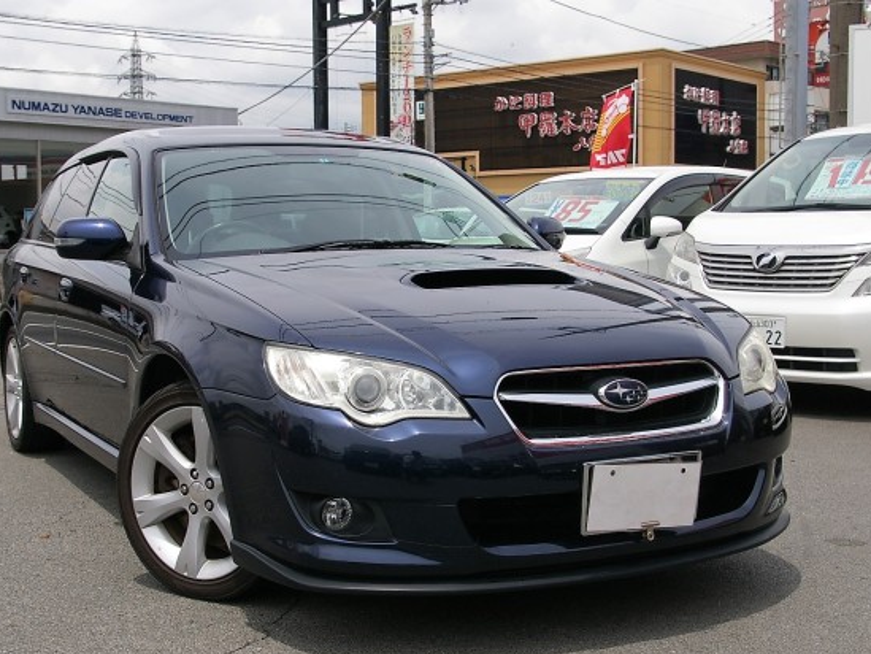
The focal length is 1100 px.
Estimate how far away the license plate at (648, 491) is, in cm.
255.1
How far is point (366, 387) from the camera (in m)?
2.473
